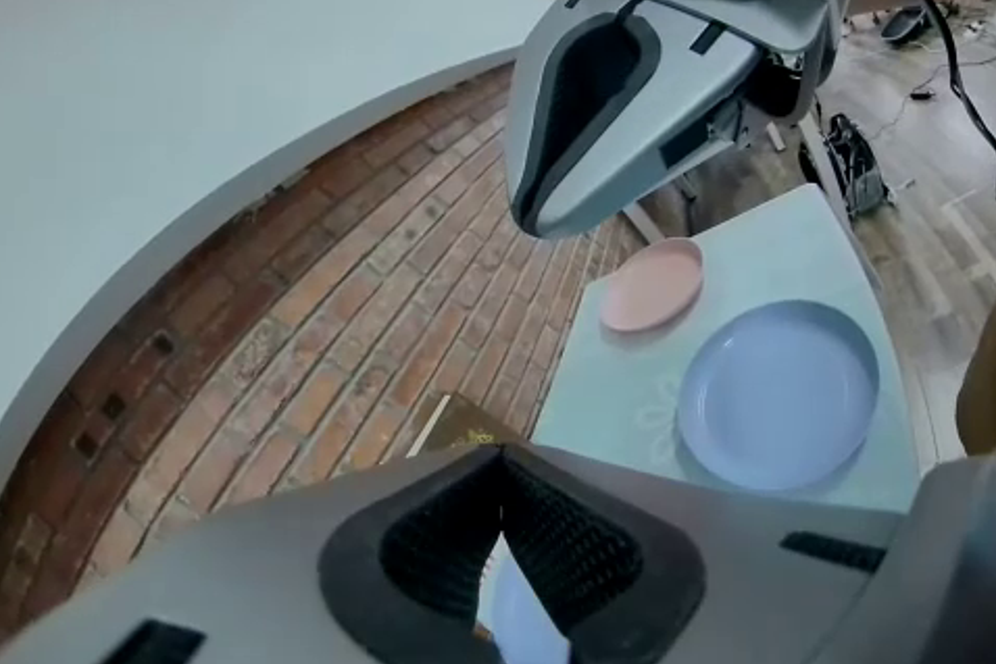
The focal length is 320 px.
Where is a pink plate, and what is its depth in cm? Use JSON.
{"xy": [653, 284], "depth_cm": 68.9}
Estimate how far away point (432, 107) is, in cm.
86.1
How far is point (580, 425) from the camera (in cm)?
58.1
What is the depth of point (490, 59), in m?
0.953
